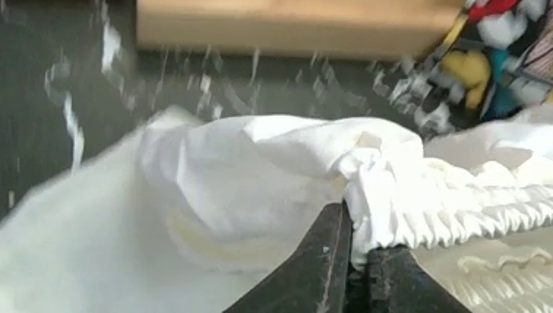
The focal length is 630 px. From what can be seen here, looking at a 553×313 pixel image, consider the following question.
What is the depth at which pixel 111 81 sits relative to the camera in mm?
443

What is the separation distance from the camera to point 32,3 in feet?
1.470

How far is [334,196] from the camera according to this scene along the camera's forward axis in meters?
0.148

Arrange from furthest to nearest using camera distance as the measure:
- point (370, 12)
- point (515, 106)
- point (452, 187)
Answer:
point (515, 106) → point (370, 12) → point (452, 187)

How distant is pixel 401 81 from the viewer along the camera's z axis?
1.619 ft

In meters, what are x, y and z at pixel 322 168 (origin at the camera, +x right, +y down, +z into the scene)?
(0.011, 0.003, 0.149)

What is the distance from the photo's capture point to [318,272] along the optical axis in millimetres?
100

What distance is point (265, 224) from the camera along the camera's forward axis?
6.67 inches

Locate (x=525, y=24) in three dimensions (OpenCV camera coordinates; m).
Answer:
(0.191, -0.102, 0.461)

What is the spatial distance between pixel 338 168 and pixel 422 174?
1.9 centimetres

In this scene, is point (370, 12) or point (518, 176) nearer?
point (518, 176)

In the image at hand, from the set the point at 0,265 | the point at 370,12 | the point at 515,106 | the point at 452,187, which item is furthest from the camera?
the point at 515,106

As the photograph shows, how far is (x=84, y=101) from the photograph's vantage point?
0.436 m

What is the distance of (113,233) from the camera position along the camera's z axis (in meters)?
0.394

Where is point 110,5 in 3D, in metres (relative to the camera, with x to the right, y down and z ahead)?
(-0.114, -0.106, 0.459)

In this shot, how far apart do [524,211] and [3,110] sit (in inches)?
14.50

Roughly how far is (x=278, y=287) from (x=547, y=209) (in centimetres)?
7.3

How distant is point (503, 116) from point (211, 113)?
23.1 centimetres

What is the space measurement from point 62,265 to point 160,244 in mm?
57

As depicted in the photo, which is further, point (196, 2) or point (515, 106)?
point (515, 106)

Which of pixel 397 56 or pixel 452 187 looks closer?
pixel 452 187

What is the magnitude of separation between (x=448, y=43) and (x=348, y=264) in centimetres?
37.4

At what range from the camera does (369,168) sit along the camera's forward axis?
0.447 ft
